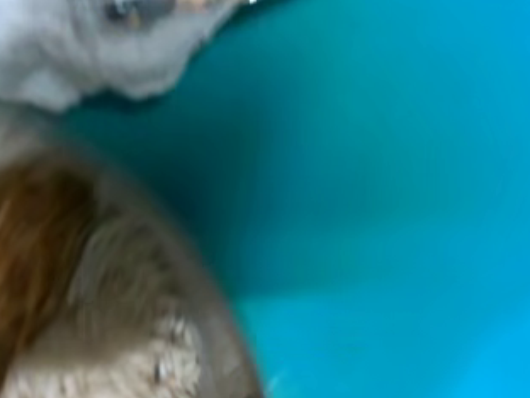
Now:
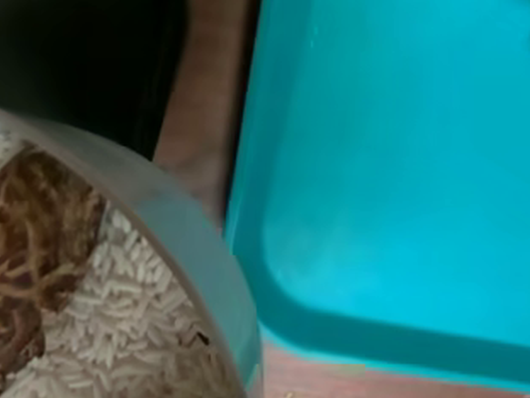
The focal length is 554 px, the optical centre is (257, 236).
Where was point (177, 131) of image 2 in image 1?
out of view
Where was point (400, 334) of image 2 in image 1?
out of view
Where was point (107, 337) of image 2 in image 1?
out of view
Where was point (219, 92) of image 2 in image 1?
out of view
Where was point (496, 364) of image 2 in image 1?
out of view
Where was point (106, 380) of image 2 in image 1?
out of view
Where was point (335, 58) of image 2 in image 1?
out of view
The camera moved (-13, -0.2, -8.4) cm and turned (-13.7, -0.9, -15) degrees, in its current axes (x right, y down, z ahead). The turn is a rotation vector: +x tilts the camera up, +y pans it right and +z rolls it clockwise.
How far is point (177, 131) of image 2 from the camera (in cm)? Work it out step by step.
Match in image 1: out of view, so can't triangulate
Estimated depth ≈ 20.1 cm
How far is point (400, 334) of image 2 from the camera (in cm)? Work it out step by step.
Match in image 1: out of view, so can't triangulate
Estimated depth ≈ 23.5 cm
